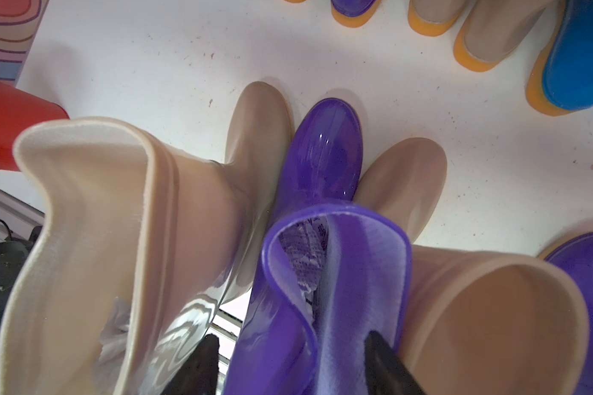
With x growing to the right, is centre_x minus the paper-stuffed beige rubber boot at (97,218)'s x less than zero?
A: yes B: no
B

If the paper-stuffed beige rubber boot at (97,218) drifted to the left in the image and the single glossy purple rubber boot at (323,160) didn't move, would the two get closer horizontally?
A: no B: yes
A

